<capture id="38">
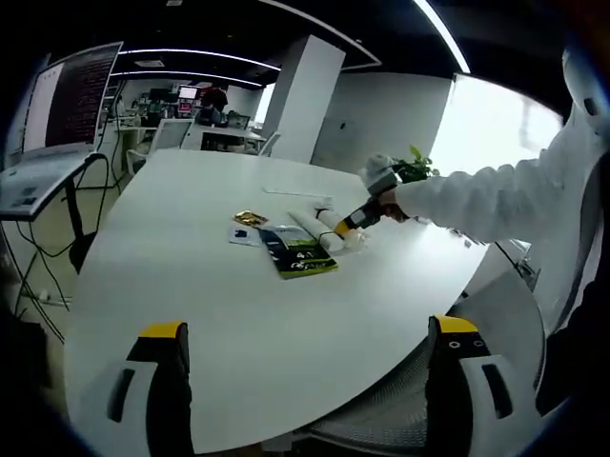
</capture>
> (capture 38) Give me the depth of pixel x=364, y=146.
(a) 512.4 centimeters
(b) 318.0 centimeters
b
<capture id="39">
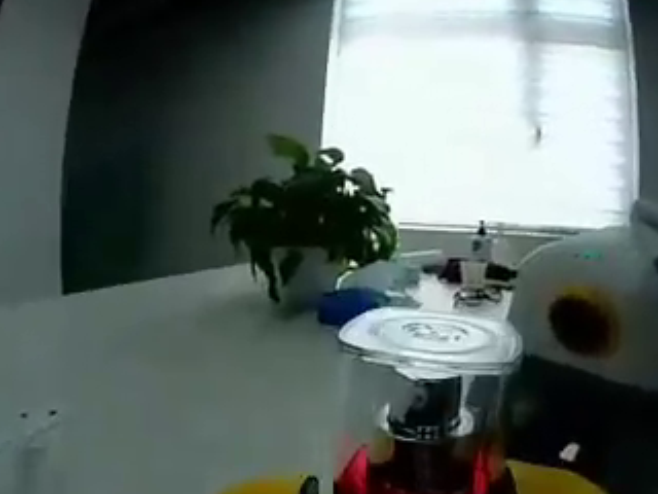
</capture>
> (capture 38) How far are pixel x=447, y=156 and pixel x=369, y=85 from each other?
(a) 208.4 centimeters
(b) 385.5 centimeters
a
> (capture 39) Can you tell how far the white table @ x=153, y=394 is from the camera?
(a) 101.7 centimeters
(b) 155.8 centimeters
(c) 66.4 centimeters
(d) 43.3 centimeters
d
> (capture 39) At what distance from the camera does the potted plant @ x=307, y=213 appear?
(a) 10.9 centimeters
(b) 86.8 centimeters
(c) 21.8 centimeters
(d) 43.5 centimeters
b
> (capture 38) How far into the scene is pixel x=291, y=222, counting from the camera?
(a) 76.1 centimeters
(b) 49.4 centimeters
b
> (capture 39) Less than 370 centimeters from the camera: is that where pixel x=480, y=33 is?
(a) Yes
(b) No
a
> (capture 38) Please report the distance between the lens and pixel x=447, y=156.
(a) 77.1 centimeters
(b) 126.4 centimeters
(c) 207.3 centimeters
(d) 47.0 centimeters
c
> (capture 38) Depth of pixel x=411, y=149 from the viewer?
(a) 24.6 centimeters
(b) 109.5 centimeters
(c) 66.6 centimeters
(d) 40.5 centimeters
b
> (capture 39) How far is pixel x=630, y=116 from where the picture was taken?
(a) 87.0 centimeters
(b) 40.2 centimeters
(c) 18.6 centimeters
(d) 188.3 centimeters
d
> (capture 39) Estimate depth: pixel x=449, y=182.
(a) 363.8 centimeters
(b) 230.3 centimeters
b
